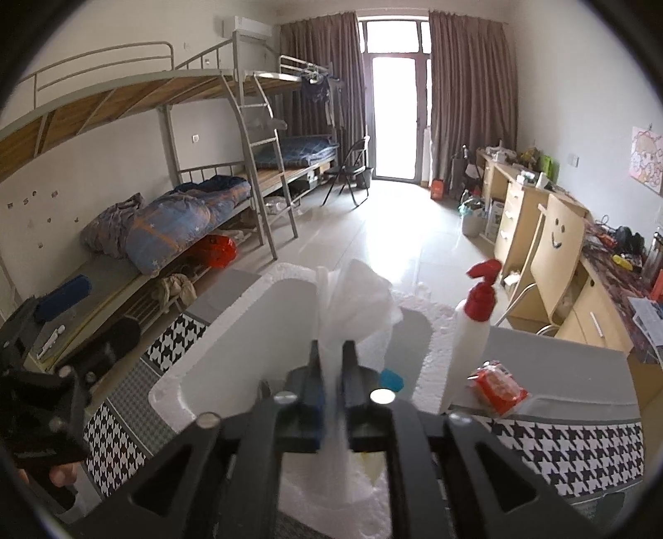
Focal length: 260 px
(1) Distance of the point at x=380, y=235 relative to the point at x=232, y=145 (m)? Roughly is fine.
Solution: 2.13
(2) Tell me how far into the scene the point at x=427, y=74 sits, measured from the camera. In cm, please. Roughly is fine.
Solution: 237
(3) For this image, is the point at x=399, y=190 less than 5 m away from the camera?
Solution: yes
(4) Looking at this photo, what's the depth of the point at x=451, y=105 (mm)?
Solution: 2414
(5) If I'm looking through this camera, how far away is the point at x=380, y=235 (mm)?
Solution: 2203
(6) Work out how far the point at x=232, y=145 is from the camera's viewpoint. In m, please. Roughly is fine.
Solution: 2.64
